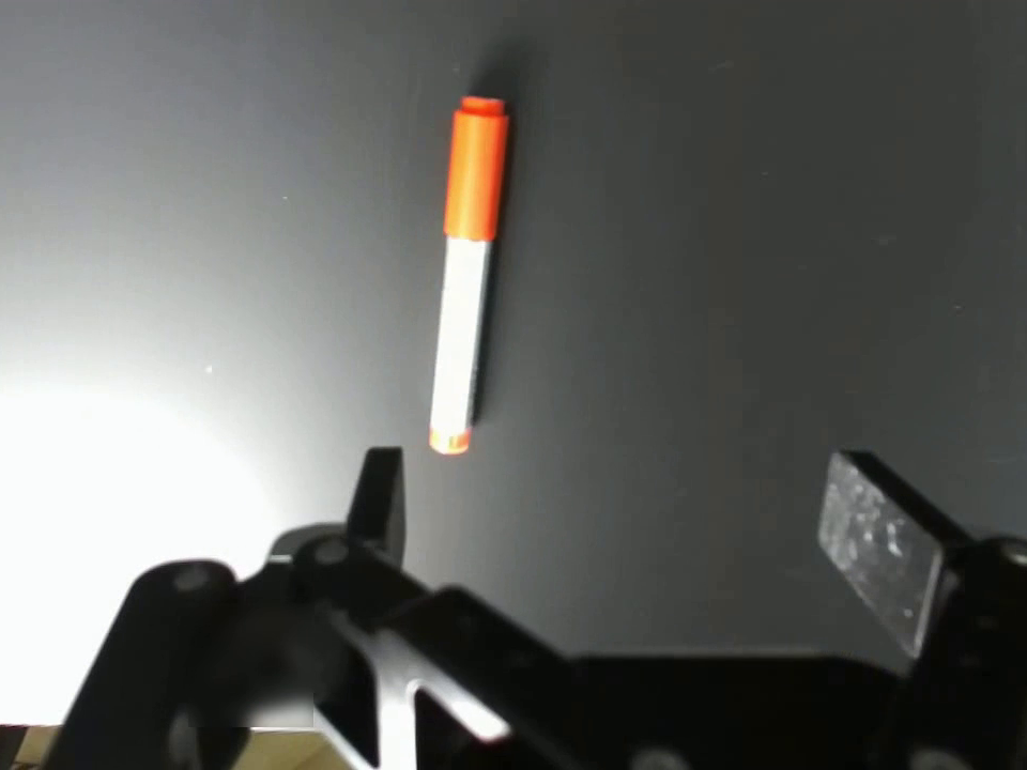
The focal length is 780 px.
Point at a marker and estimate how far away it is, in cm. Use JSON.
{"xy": [480, 116], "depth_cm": 27.0}
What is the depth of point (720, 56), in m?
0.286
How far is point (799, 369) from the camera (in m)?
0.345
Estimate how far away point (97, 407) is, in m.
0.317
